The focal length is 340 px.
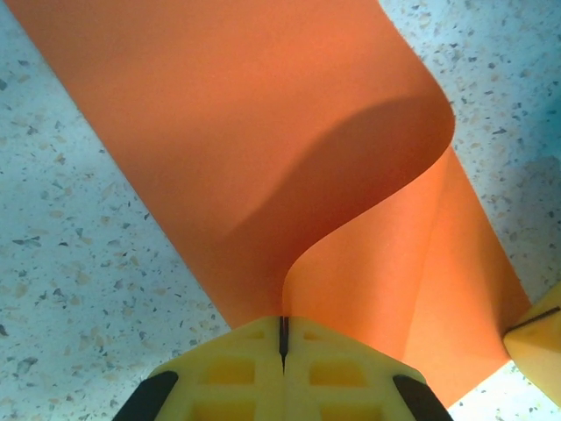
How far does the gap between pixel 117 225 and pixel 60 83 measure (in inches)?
1.67

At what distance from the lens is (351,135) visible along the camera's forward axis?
110 mm

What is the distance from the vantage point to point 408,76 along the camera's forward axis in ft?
0.37

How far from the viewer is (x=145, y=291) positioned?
0.10 meters

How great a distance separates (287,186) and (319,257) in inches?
1.01

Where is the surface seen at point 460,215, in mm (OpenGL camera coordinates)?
(63, -2, -119)

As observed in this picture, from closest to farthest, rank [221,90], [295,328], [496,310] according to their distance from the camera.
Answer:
1. [295,328]
2. [221,90]
3. [496,310]

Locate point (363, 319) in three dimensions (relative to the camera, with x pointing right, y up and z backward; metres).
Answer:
(0.023, -0.031, -0.096)

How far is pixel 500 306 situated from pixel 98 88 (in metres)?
0.15

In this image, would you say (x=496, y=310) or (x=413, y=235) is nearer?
(x=413, y=235)

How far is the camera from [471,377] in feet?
0.41

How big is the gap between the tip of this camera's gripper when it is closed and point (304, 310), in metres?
0.009

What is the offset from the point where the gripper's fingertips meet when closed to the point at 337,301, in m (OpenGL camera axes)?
(0.015, 0.009, -0.001)

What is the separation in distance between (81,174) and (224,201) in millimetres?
41

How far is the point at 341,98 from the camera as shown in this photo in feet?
0.35

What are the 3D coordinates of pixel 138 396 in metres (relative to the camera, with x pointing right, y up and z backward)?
(-0.023, -0.030, -0.055)

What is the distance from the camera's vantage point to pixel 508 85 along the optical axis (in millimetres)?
119

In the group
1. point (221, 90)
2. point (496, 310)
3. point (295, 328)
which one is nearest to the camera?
point (295, 328)

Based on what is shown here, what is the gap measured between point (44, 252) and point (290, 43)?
95mm

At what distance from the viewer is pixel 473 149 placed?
118mm

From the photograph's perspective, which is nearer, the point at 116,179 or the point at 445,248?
the point at 116,179

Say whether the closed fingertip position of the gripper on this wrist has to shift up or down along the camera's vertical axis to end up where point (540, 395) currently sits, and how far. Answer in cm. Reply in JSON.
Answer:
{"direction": "down", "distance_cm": 3.7}

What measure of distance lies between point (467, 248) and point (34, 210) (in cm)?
13.8

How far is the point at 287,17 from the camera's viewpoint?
0.340 ft

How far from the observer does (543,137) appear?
0.12 m

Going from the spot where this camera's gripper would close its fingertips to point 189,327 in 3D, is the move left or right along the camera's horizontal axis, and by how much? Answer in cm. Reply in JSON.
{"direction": "left", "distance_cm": 2.9}
